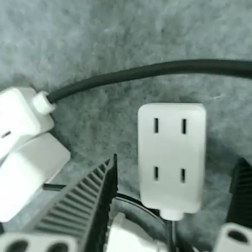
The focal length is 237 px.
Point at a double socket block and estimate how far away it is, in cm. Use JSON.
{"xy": [171, 154], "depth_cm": 10.6}
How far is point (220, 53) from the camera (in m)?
0.113
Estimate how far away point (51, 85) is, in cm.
14.0
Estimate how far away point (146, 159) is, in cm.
11.0
